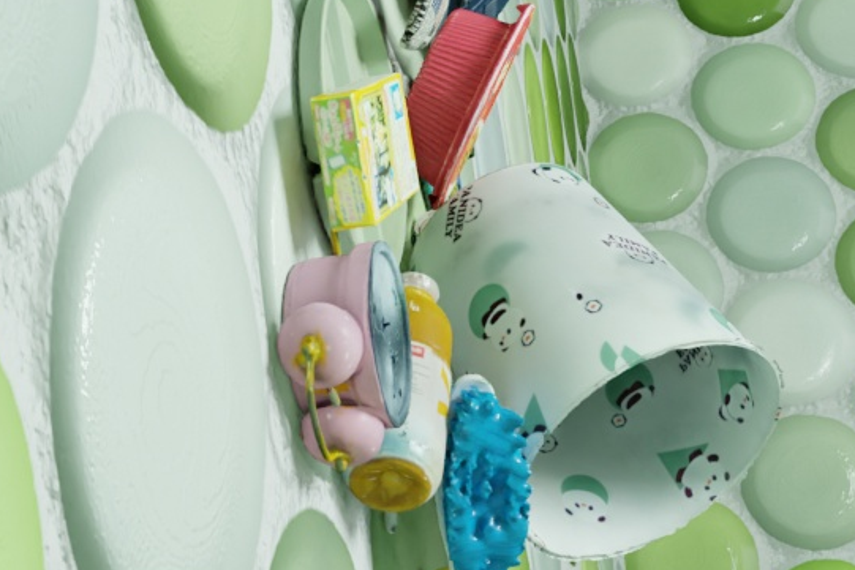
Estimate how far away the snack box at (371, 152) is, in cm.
97.1
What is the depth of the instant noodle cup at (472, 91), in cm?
123.3
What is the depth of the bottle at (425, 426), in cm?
101.5
